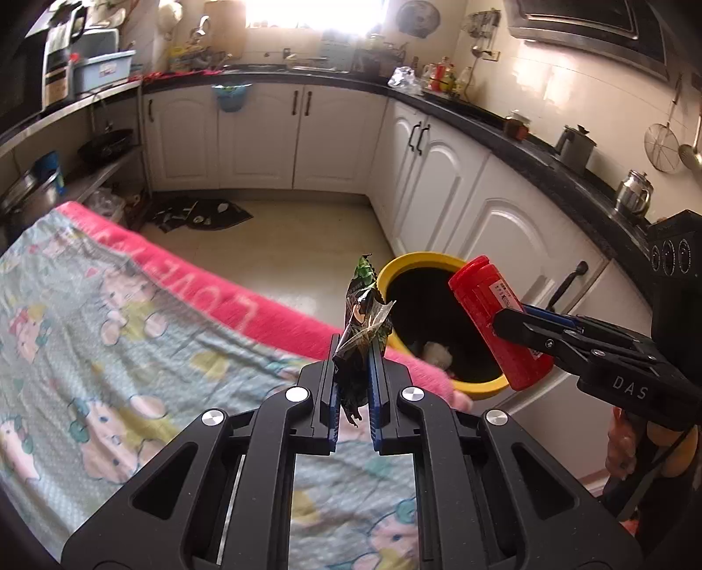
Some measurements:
- Now find how far the surface at (x=316, y=259) is from the surface at (x=281, y=193). Give it in centimeters. Use a full sentence.
- The 3D distance between the surface at (x=281, y=193) and the surface at (x=316, y=259) comes to 51.0 centimeters.
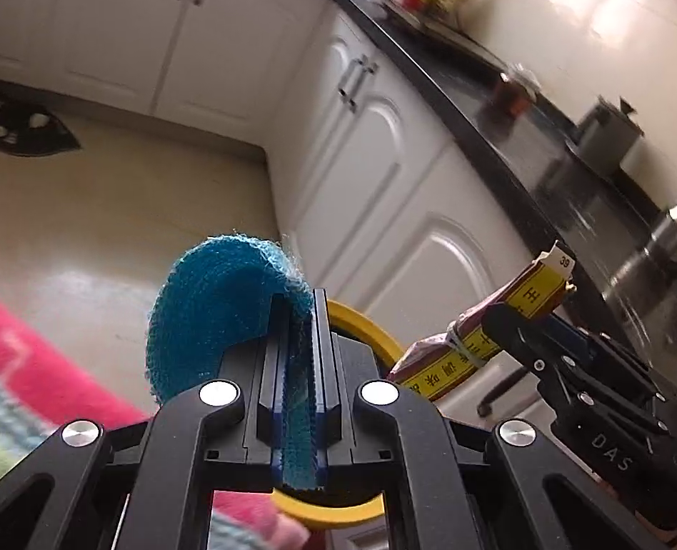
- Now find how far the surface at (x=188, y=297) is from the surface at (x=340, y=103). Give it in centimeters. Use a full sentence.
- The 3D distance between the surface at (x=340, y=103) and the surface at (x=188, y=297) comes to 99.6 centimeters.
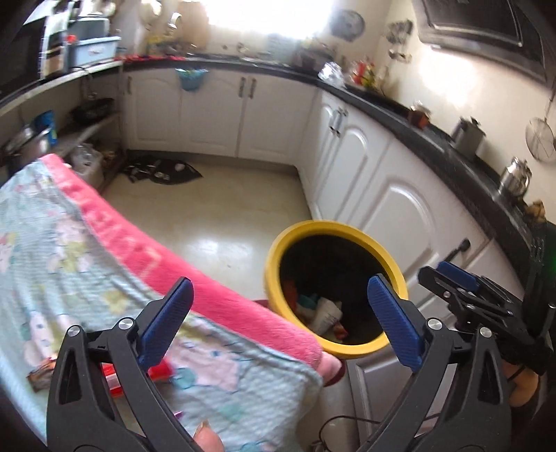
- Now find how far the surface at (x=182, y=345) is from the surface at (x=161, y=132). Give it in centimeters. Use a full sentence.
- The 3D distance between the surface at (x=161, y=132) and the surface at (x=182, y=345) comes to 142.7 centimeters.
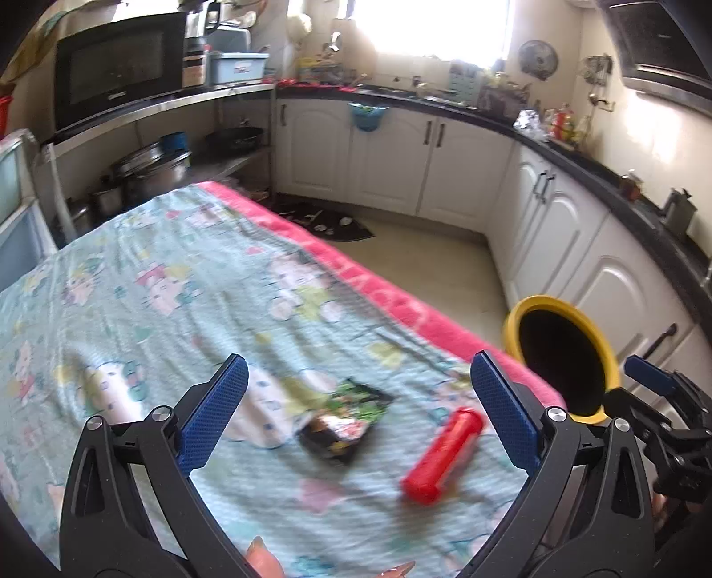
- Now find how far the surface at (x=230, y=330) is from the surface at (x=435, y=127). Give it in centimeters. Use a full sentence.
- The 3D distance between the surface at (x=435, y=127) and the surface at (x=230, y=330) comes to 130.1 centimeters.
